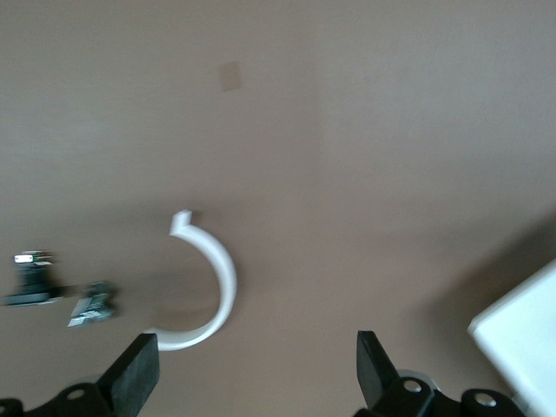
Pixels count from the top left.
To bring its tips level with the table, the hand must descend 10.1 in.
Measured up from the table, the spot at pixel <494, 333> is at 2.8 in.
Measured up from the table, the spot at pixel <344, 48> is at 0.0 in.
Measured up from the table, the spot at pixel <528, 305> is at 2.6 in.
